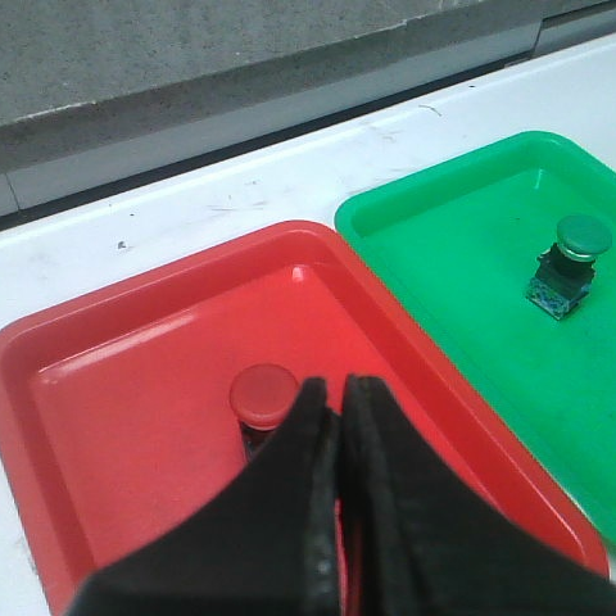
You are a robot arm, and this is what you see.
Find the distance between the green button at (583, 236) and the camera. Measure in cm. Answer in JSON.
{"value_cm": 43.1}
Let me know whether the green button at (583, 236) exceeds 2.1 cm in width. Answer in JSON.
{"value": true}
